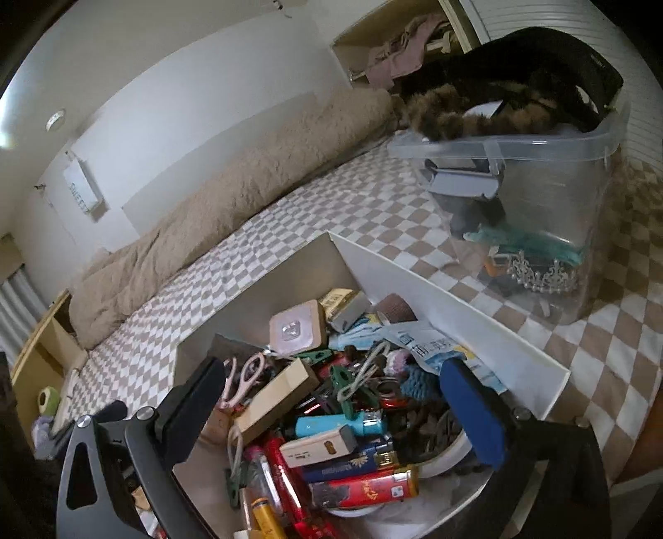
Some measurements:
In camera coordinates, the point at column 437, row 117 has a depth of 16.5 centimetres.
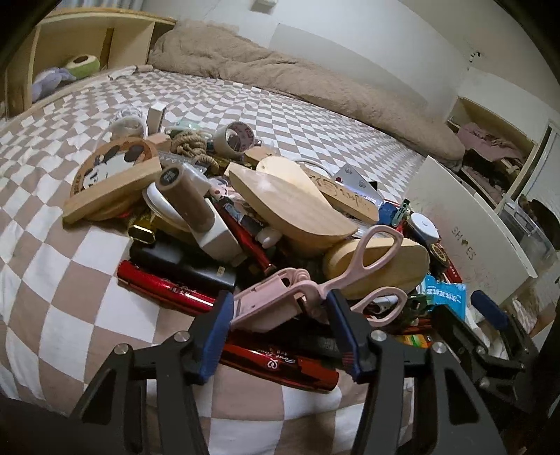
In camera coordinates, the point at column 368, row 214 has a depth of 22.2 centimetres.
